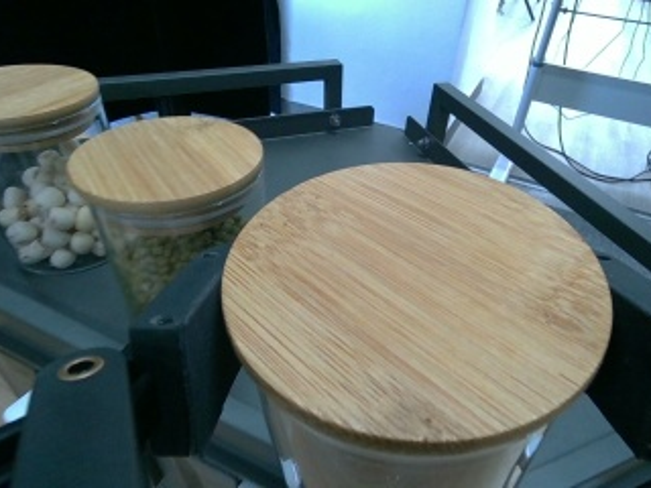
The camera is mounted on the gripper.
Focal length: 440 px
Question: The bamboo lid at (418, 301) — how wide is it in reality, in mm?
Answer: The bamboo lid at (418, 301): about 53 mm.

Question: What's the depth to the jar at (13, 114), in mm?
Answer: Around 177 mm.

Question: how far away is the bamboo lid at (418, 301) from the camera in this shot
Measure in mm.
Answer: Roughly 61 mm from the viewpoint.

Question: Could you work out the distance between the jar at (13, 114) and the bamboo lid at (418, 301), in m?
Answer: Straight line: 0.197 m.

